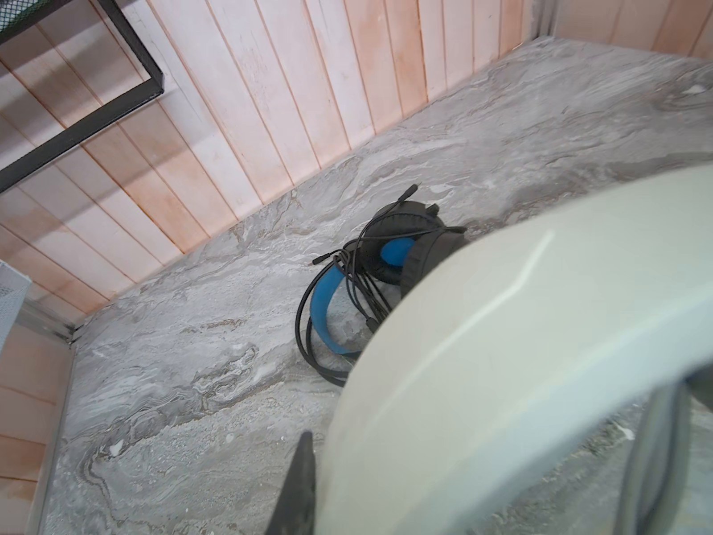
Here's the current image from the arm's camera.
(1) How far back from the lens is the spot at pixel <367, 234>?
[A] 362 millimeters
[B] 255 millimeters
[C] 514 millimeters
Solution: [A] 362 millimeters
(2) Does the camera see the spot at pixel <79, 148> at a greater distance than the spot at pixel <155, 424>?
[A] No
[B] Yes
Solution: [B] Yes
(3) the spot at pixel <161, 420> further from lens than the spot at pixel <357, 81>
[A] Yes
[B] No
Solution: [B] No
